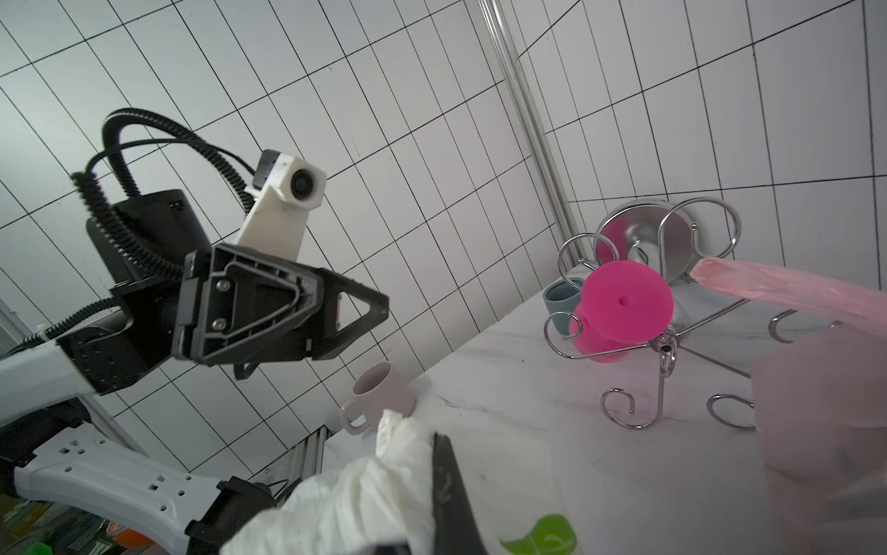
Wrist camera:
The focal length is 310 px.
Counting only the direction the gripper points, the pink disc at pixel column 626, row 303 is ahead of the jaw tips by 0.20 m.
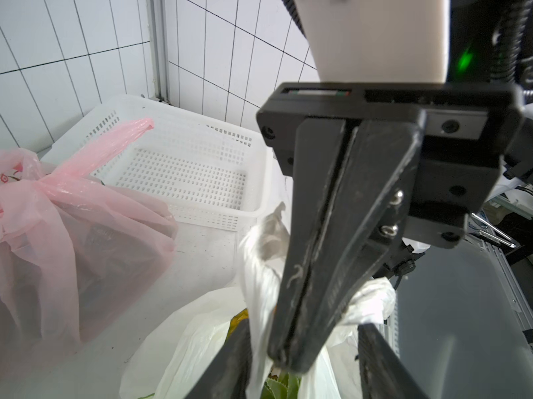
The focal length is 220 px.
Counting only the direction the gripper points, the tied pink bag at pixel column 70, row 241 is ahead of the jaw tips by 0.13 m.
